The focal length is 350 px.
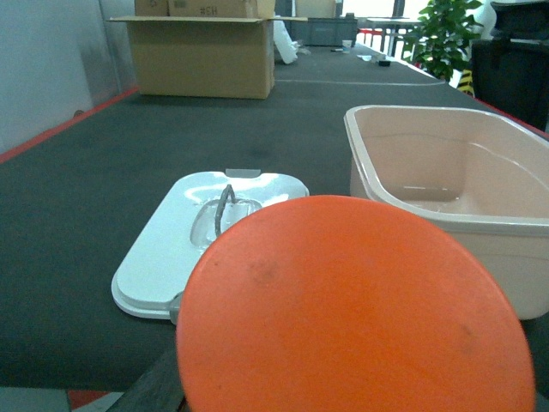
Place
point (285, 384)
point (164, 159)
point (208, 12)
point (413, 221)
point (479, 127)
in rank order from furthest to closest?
point (208, 12)
point (164, 159)
point (479, 127)
point (413, 221)
point (285, 384)

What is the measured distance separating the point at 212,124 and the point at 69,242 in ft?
1.82

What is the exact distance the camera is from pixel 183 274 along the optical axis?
41.3 cm

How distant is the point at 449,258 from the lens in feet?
0.25

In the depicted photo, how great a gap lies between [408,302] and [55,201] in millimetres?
656

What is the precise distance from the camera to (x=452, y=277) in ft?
0.24

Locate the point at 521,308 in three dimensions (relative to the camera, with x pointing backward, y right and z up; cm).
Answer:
(-34.2, 23.9, -9.6)

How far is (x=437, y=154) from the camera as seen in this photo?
21.61 inches

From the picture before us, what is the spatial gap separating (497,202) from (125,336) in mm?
495

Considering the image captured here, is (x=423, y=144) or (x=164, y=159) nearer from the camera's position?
(x=423, y=144)

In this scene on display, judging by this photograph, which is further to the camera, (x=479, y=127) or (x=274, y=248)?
(x=479, y=127)

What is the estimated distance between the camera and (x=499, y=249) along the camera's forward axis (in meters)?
0.29

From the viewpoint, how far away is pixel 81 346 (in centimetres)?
35.0

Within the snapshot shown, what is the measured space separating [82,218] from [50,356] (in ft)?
0.82

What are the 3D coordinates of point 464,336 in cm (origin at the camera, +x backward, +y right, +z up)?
(-6.5, 3.5, -2.3)

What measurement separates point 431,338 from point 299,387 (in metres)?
0.03

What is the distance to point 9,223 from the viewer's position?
1.709 feet

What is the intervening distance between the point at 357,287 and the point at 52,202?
64.7cm

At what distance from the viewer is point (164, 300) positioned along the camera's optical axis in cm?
37.7

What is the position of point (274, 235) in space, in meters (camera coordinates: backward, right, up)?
(-0.081, -0.002, -0.005)

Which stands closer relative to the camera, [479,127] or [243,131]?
[479,127]

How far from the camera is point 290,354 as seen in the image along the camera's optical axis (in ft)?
0.21

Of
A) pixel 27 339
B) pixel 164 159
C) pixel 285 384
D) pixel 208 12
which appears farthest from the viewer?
pixel 208 12
